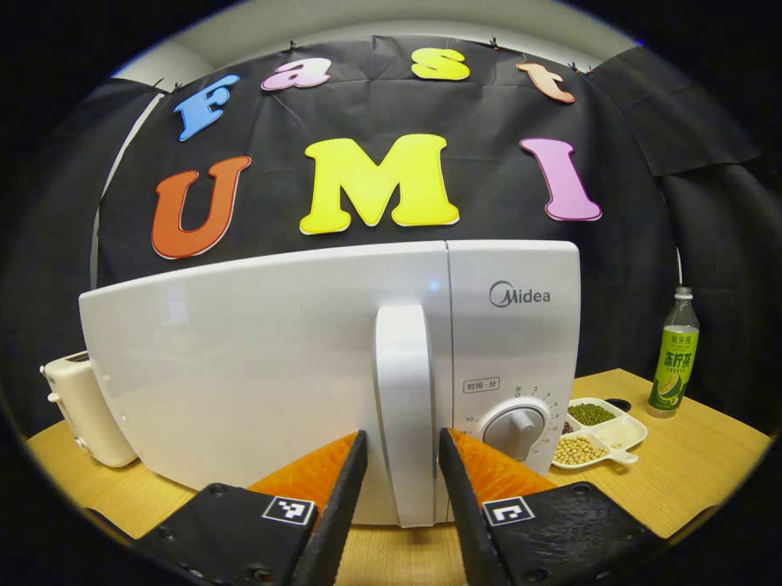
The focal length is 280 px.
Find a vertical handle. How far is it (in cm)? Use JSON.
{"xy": [404, 373], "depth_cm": 9.8}
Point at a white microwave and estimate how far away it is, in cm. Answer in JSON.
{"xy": [246, 364], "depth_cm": 11.8}
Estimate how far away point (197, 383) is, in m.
0.119
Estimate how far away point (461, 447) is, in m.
0.109
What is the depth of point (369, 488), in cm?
13.0
